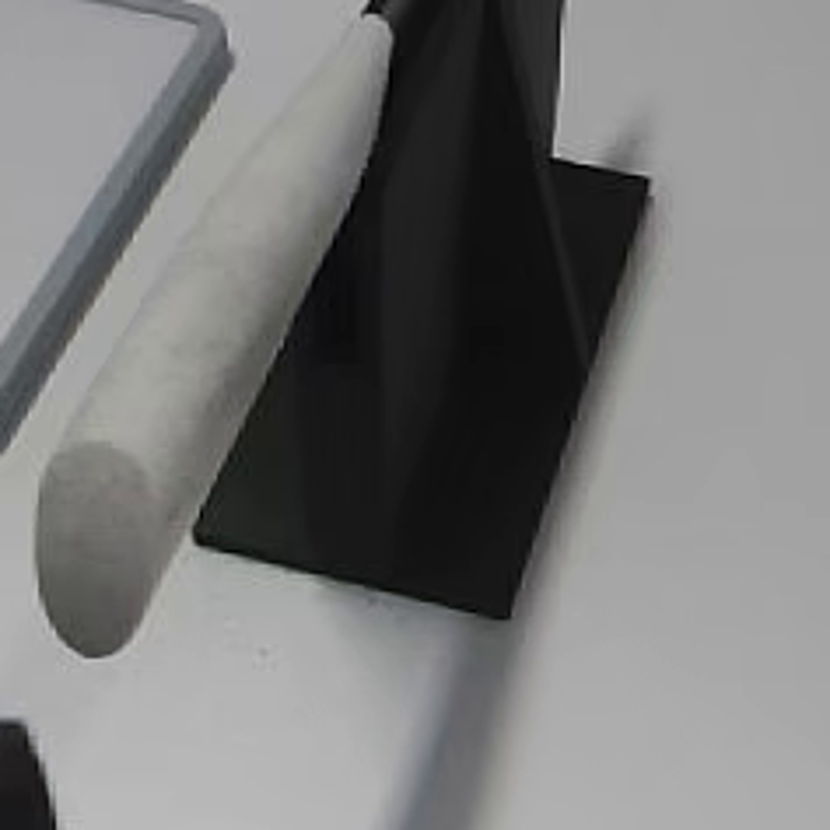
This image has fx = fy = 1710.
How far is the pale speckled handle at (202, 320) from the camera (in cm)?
25.0
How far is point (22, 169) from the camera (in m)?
0.469
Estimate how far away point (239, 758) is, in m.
0.365
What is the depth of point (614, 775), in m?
0.365
